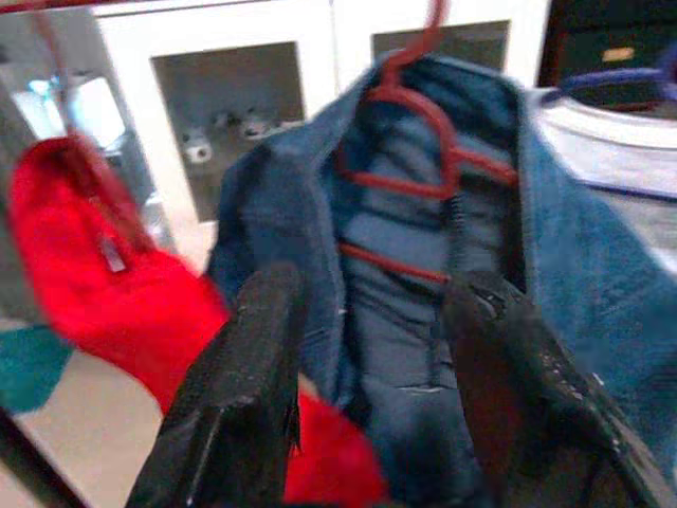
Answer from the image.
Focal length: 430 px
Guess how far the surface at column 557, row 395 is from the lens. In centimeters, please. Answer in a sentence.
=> The camera sees the surface at column 557, row 395 at a depth of 6.1 centimeters.
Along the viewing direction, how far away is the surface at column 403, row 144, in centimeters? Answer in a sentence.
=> The surface at column 403, row 144 has a depth from the camera of 27.9 centimeters.
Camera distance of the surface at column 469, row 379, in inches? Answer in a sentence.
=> The depth of the surface at column 469, row 379 is 3.4 inches.
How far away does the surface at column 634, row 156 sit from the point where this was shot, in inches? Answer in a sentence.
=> The range from the camera to the surface at column 634, row 156 is 12.3 inches.
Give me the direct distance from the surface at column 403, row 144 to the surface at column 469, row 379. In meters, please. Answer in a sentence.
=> The segment joining the surface at column 403, row 144 and the surface at column 469, row 379 has a length of 0.216 meters.
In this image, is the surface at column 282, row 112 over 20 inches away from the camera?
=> Yep
